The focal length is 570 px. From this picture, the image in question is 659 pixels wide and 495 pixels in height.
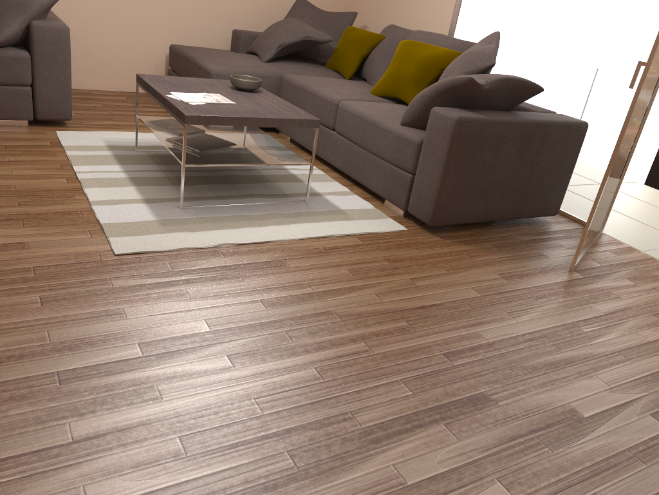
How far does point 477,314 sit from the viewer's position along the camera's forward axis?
2.77 m

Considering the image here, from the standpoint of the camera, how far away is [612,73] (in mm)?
4028

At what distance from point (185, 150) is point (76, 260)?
90cm

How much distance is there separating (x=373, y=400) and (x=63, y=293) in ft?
4.40

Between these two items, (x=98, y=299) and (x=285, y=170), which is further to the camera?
(x=285, y=170)

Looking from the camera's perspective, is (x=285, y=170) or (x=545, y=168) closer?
(x=545, y=168)

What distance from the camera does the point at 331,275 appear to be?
2.89 metres

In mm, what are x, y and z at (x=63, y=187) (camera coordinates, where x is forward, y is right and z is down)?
(3367, -1570, -355)

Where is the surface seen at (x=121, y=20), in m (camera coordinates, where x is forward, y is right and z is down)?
(5.61, -2.04, -2.22)

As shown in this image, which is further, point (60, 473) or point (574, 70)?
point (574, 70)

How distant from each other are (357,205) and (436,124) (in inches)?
30.7

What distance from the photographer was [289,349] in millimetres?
2254

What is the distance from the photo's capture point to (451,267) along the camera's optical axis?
10.5ft

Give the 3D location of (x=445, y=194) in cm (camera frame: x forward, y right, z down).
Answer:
(351, 71, -32)

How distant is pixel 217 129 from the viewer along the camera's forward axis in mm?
4058

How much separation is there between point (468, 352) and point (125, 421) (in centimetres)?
140

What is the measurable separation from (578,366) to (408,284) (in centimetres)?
88

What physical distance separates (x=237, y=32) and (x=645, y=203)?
4.27 meters

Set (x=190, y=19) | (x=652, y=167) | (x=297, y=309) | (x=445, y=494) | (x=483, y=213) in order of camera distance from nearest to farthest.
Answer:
(x=445, y=494)
(x=297, y=309)
(x=483, y=213)
(x=190, y=19)
(x=652, y=167)

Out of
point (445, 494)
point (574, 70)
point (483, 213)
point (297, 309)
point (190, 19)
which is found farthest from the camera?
point (190, 19)

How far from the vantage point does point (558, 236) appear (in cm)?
398

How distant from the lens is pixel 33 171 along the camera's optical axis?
3510 mm

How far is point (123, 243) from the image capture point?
2.83 metres
